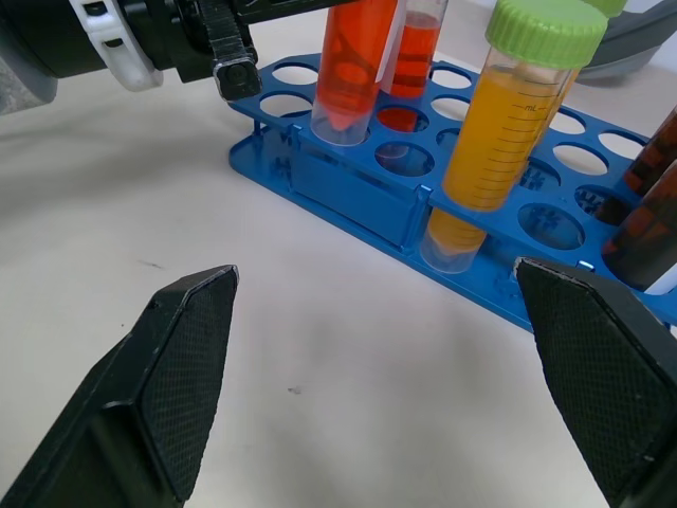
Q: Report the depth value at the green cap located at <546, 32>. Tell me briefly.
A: I'd estimate 0.126 m.
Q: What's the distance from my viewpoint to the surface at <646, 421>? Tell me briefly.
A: Roughly 0.060 m from the viewpoint.
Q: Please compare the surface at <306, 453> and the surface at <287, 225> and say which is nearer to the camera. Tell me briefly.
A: It looks like the surface at <306, 453> is nearer.
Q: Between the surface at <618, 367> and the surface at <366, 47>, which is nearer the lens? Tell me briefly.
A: The surface at <618, 367> sits closer.
